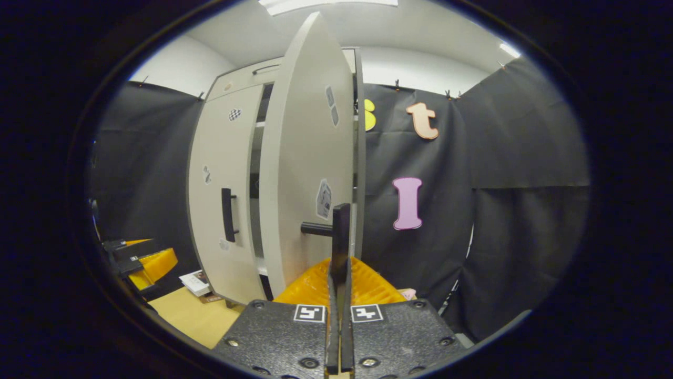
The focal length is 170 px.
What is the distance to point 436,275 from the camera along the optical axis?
822 mm

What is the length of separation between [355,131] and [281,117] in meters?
0.24

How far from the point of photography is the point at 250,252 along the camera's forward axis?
376mm

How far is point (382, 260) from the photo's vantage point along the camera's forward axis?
34.28 inches

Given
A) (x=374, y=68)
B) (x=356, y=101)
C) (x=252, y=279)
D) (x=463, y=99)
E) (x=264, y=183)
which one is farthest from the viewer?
(x=374, y=68)

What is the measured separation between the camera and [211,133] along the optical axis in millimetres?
370

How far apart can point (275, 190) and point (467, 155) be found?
109.0 centimetres

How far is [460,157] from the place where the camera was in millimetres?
777

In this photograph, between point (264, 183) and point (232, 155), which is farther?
point (232, 155)

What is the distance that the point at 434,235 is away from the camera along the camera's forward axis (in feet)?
2.68

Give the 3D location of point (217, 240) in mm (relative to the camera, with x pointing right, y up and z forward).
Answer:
(-351, -157, 386)

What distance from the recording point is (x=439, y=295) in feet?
2.71

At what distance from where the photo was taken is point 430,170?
807mm

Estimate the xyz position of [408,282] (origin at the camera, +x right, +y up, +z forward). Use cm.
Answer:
(45.1, -63.9, 85.6)

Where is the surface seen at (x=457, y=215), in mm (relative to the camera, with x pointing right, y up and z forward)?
(690, -139, 786)

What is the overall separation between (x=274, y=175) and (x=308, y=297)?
95 mm

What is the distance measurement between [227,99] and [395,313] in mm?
627

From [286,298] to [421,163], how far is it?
92.1 cm

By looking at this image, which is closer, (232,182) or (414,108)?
(232,182)

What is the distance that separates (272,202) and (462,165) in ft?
3.43

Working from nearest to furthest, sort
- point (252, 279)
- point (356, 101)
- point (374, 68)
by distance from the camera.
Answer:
point (356, 101)
point (252, 279)
point (374, 68)

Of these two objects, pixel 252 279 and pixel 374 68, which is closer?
pixel 252 279

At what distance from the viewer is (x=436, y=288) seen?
82.8 cm
